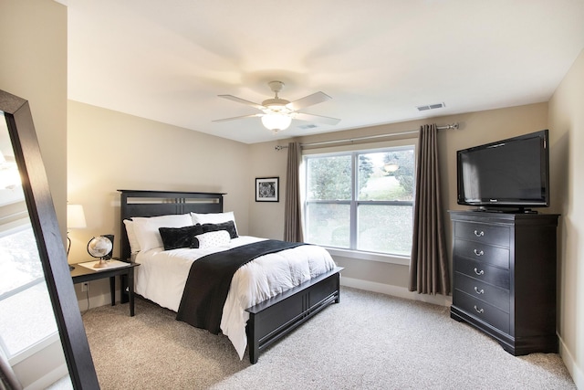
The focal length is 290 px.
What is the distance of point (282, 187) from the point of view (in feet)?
17.5

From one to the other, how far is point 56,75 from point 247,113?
2.34 metres

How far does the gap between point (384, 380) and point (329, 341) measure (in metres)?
0.68

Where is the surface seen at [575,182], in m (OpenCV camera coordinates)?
(2.31, -0.10, 2.33)

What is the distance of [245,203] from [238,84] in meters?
3.21

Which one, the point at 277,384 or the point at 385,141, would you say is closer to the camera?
the point at 277,384

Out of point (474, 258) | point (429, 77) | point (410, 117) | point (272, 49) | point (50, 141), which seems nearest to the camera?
point (50, 141)

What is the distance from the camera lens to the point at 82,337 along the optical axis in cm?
140

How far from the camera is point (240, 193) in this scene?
5602 mm

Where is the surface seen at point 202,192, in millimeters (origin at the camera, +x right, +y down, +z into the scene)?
(-1504, -46, 4789)

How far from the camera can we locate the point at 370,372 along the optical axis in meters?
2.33

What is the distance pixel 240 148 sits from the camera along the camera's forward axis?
5.61m

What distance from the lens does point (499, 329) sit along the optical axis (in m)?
2.76

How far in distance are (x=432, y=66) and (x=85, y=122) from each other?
150 inches

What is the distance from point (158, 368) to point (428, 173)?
3.67m

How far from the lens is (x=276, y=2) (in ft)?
5.29

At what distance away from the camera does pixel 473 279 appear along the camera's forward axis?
310 centimetres

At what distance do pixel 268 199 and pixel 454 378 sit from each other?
3936 mm

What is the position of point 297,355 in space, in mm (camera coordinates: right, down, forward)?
(53, 1436, 2559)

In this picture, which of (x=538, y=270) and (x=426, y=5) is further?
(x=538, y=270)

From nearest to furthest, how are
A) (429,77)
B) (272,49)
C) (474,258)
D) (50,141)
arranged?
(50,141) < (272,49) < (429,77) < (474,258)

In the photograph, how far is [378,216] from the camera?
4.45 metres

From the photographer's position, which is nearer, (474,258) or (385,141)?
(474,258)
